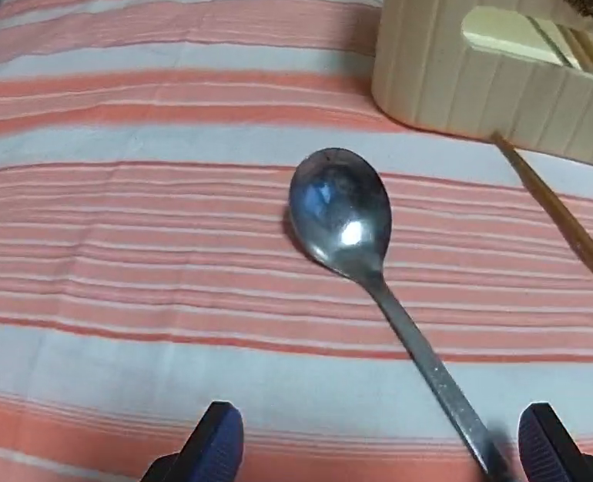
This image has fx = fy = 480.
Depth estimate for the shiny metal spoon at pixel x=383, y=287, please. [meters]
0.151
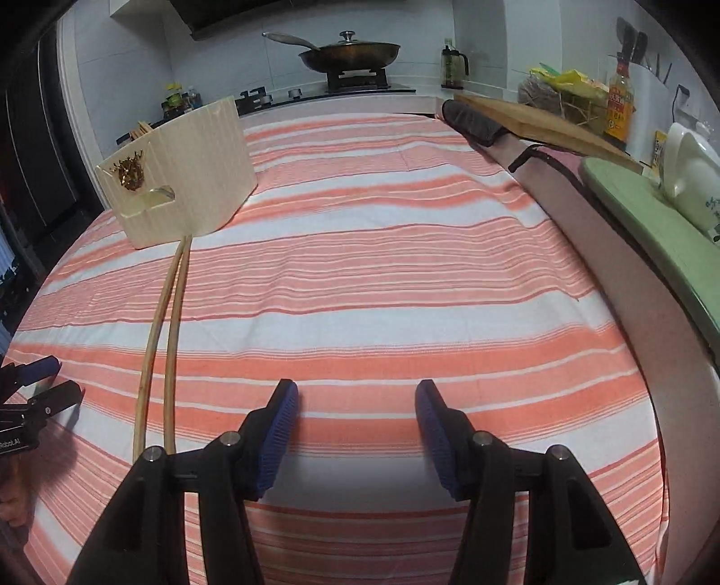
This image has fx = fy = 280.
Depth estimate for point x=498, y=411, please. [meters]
0.109
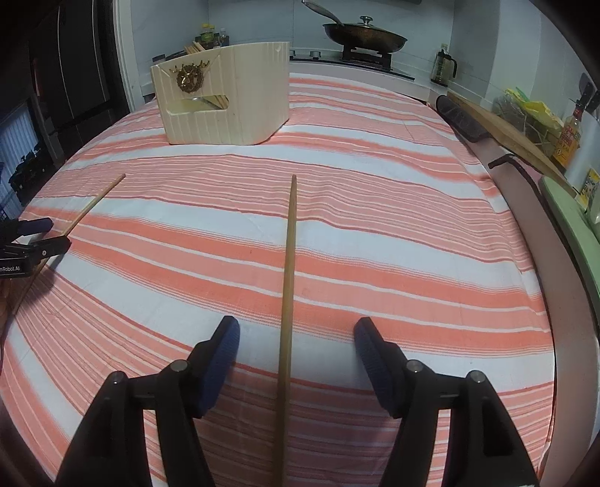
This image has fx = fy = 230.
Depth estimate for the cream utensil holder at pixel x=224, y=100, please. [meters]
0.197
